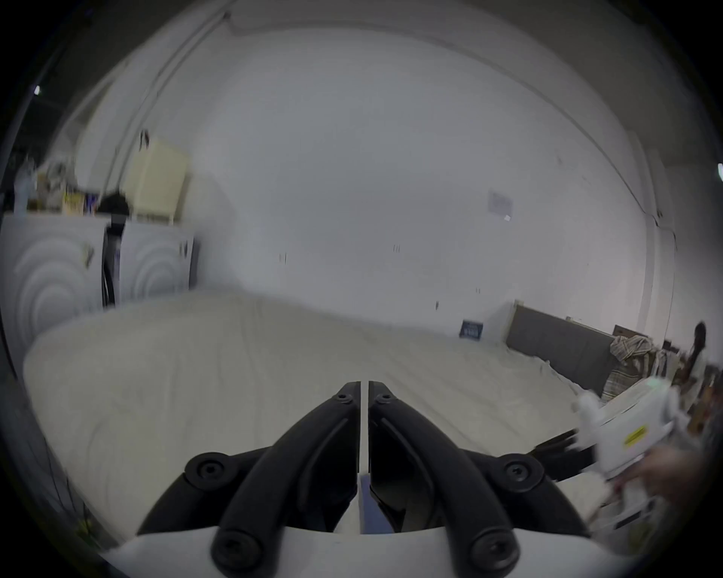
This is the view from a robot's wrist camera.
So is pixel (203, 246) further from the camera than 200 centimeters, would you say?
A: No B: Yes
=> A
Under 30 centimeters from the camera, pixel (218, 346)?
A: Yes B: No
=> B
I need to know: is pixel (392, 162) over 60 centimeters from the camera?
A: Yes B: No
=> A
which is nearer, pixel (273, 382) or pixel (510, 211)
A: pixel (273, 382) B: pixel (510, 211)
=> A
